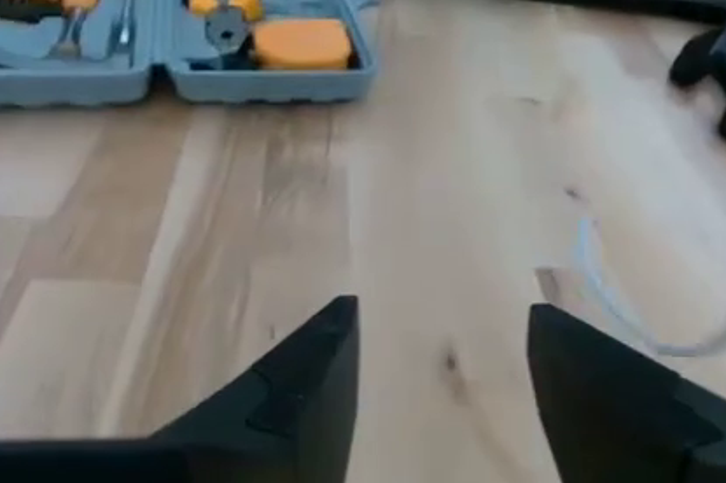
quick check: the grey plastic tool case at [44, 81] left or right of the tool tip
a: left b: right

a

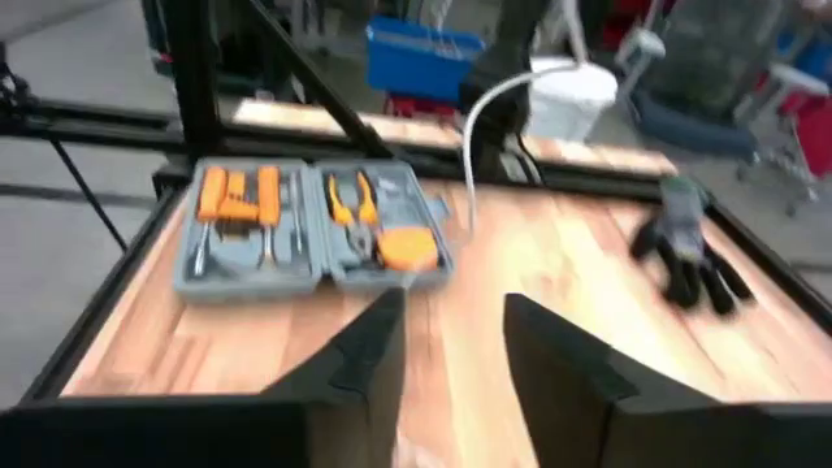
quick check: the grey tool case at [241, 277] left or right of the tool tip
a: left b: right

a

